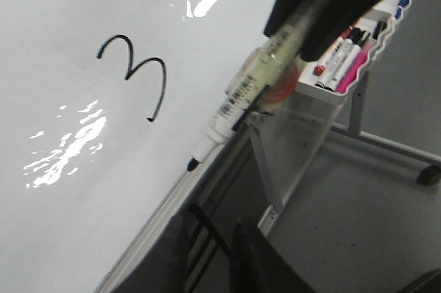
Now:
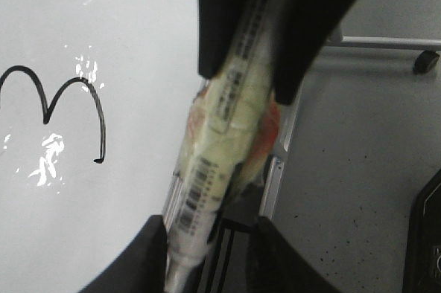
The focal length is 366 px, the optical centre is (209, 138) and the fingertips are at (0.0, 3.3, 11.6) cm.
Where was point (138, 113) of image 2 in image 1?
[188, 98]
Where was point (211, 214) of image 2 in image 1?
[241, 110]
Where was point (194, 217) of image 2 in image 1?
[231, 108]
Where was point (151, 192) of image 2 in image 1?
[177, 157]
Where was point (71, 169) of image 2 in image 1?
[131, 118]
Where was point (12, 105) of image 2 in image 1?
[110, 59]
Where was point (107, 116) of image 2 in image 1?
[167, 91]
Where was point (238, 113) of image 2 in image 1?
[278, 54]
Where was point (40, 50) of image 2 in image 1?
[141, 31]
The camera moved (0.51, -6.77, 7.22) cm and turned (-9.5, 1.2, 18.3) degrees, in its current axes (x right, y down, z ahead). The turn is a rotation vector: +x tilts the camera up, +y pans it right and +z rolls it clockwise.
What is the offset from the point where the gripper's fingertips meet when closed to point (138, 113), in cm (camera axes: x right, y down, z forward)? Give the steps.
In image 1: (188, 98)
Lens distortion: small
Corrected for the turn = (188, 98) rotated by (9.5, -1.2, -18.3) degrees = (158, 46)
Shift in y = 46 - 113 = -67 px
Pixels from centre = 46 - 138 = -92 px
Depth = (focal length * move down - pixels from centre * move ahead) / shift = (366 * (-6.77) - (-92) * 7.22) / (-67) = (-2477.82 - (-664.24)) / (-67) = -1813.58 / (-67) = 27.1 cm
Right of the camera = (x - centre x) * depth / focal length = (138 - 209) * 27.1 / 366 = -5.3 cm
Down from the camera = (y - centre y) * depth / focal length = (113 - 138) * 27.1 / 366 = -1.9 cm
From the fingertips = (right, down, depth) - fingertips = (-5.3, -1.9, 27.1) - (0.0, 3.3, 11.6) = (-5.3, -5.2, 15.5) cm
If I closed now, would that point be between the fingertips? no
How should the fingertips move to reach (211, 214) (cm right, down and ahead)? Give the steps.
In image 1: (241, 110)
Lens distortion: small
Corrected for the turn = (241, 110) rotated by (9.5, -1.2, -18.3) degrees = (214, 41)
Shift in y = 41 - 214 = -173 px
Pixels from centre = 41 - 138 = -97 px
Depth = (focal length * move down - pixels from centre * move ahead) / shift = (366 * (-6.77) - (-97) * 7.22) / (-173) = (-2477.82 - (-700.34)) / (-173) = -1777.48 / (-173) = 10.3 cm
Right of the camera = (x - centre x) * depth / focal length = (211 - 209) * 10.3 / 366 = 0.1 cm
Down from the camera = (y - centre y) * depth / focal length = (214 - 138) * 10.3 / 366 = 2.1 cm
From the fingertips = (right, down, depth) - fingertips = (0.1, 2.1, 10.3) - (0.0, 3.3, 11.6) = (0.1, -1.2, -1.3) cm
If I closed now, would that point be between the fingertips? maybe
